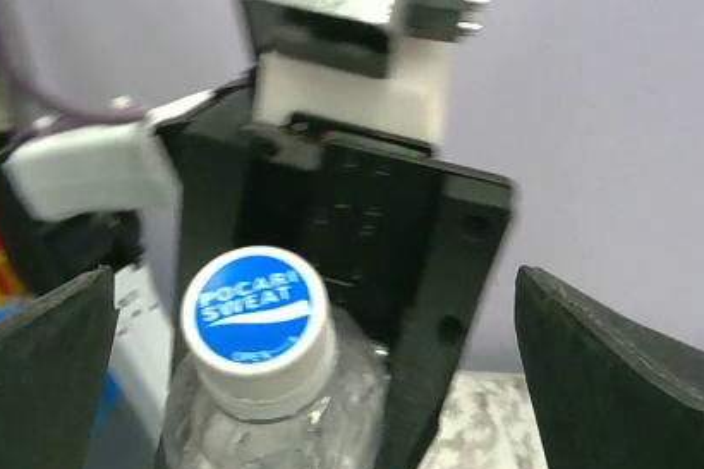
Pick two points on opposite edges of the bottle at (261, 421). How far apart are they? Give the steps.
Physical span ≈ 5.6 cm
Edge pixels: (166, 407), (378, 440)
Apparent span = √((378 - 166)² + (440 - 407)²) = 215 px
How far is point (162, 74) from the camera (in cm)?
71.4
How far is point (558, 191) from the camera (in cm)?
72.8
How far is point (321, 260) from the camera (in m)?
0.223
